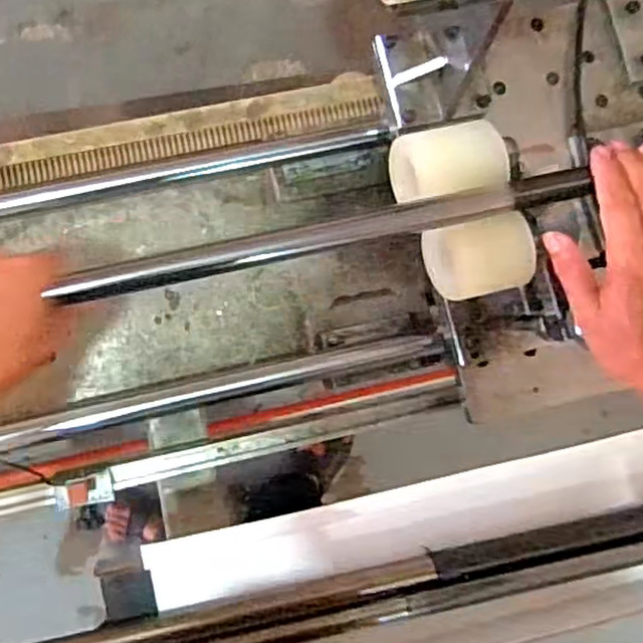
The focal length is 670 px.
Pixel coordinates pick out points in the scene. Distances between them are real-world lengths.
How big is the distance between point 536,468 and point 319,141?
39.9cm

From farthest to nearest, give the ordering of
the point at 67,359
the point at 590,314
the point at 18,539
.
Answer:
the point at 18,539 > the point at 67,359 > the point at 590,314

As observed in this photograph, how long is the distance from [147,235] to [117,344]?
0.411ft

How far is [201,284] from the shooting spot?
29.59 inches

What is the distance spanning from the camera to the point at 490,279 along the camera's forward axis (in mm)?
551

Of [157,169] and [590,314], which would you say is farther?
[157,169]

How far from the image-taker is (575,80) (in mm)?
756

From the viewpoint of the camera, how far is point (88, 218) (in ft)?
2.364

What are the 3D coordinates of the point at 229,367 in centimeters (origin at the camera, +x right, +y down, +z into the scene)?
(-10.5, 5.0, 75.8)

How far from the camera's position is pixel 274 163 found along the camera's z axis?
2.499 ft

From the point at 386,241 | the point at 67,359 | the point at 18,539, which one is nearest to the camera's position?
the point at 67,359

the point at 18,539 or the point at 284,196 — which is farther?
the point at 18,539

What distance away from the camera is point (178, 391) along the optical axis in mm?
750

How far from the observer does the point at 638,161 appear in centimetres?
54.5

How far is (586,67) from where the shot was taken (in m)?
0.756

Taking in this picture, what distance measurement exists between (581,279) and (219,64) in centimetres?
125.3

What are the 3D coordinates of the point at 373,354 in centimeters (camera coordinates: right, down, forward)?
(5.3, 3.3, 78.4)

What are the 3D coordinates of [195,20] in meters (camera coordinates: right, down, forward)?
(-0.304, -0.737, 1.544)

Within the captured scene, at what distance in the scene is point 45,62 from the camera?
55.67 inches

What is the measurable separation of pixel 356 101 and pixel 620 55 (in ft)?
0.924

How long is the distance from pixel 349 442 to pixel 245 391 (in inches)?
28.76

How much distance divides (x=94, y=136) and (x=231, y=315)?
25.6 cm
